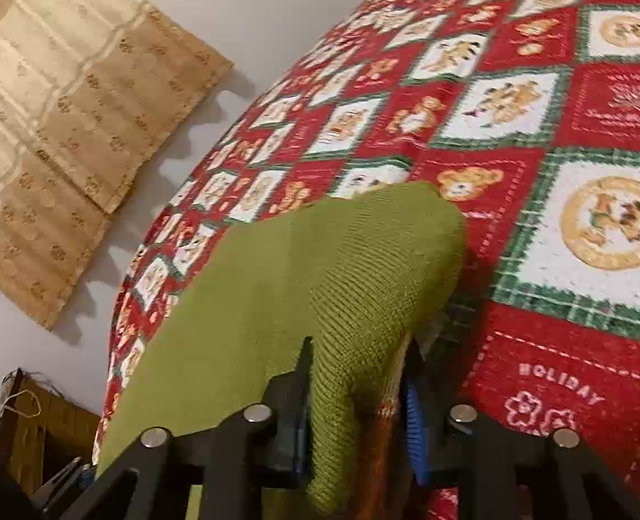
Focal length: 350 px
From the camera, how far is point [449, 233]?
roughly 4.3 inches

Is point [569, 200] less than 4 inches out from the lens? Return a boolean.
false

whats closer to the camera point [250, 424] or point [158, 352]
point [250, 424]

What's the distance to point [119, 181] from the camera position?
roughly 51.5 inches

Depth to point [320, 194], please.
roughly 11.6 inches

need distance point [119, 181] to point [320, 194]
roughly 54.2 inches

